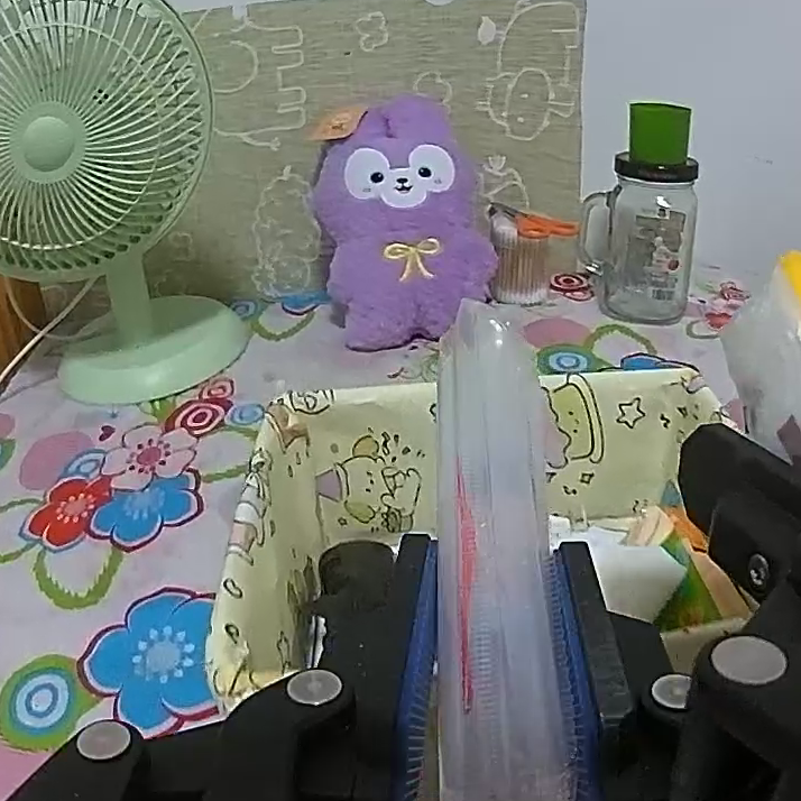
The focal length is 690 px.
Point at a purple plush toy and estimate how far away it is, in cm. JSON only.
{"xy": [402, 224], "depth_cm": 52.8}
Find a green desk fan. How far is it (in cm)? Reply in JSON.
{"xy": [75, 190], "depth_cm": 36.3}
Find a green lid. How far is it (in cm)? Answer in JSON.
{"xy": [660, 134], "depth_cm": 51.9}
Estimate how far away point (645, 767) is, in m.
0.064
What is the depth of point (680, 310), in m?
0.585
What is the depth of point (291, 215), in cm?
62.2
